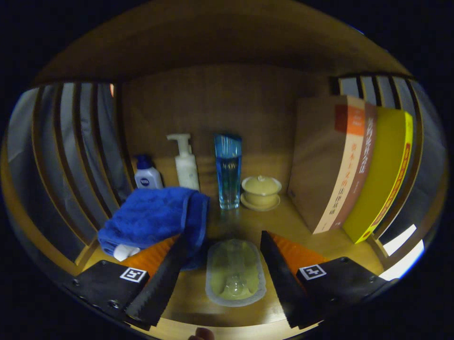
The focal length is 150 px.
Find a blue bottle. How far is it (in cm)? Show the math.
Position in the image: (228, 171)
Opposite edges: (216, 171), (240, 171)
Size in the image = 240 − 216 = 24 px
Physical size ≈ 5.0 cm
Depth = focal length × physical size / size in the image = 150 × 5.0 / 24 = 31.2 cm
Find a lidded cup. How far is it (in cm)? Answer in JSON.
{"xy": [261, 191], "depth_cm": 30.7}
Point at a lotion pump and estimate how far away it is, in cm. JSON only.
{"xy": [185, 163], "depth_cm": 33.5}
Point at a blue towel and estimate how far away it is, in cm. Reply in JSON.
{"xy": [155, 217], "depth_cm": 22.0}
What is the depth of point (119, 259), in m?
0.17
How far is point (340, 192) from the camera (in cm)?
19.5
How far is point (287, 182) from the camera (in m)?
0.39
